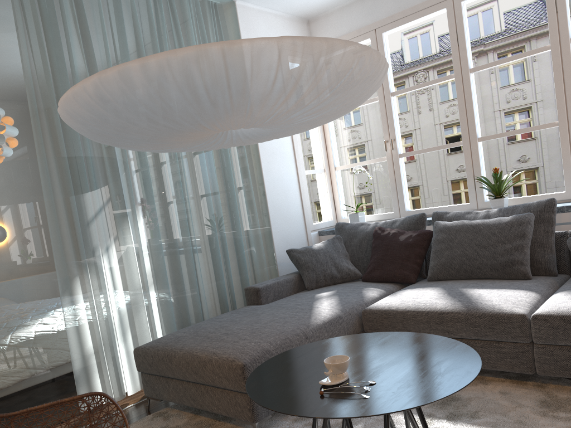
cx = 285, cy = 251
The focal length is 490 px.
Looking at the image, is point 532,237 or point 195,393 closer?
point 195,393

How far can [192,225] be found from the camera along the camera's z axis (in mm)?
3541

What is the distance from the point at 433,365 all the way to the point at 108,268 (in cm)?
211

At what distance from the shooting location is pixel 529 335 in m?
2.39

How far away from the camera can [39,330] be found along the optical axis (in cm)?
272

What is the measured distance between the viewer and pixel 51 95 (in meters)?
2.84

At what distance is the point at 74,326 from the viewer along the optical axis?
2870mm

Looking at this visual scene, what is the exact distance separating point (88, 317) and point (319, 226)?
7.71ft

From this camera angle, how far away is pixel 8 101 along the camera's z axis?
2666 mm

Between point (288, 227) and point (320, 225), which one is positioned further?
point (320, 225)

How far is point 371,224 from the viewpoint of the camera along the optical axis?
3.96m

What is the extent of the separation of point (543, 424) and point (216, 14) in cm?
351

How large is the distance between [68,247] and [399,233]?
88.1 inches

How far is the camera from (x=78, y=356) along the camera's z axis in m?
2.88

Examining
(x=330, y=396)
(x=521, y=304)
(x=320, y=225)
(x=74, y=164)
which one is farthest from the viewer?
(x=320, y=225)

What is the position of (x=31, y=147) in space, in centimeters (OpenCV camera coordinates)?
(-141, -58, 274)

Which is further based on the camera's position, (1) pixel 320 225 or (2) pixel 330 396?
(1) pixel 320 225

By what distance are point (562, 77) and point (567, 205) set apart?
36.5 inches

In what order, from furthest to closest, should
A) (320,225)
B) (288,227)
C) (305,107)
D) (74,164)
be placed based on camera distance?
1. (320,225)
2. (288,227)
3. (74,164)
4. (305,107)

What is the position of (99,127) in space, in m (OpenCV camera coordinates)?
(-0.74, -0.49, 1.95)

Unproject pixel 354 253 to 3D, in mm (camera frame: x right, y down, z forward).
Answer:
(546, 18, 3911)

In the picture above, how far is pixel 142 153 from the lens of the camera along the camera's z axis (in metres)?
3.27

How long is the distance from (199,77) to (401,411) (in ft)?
3.99
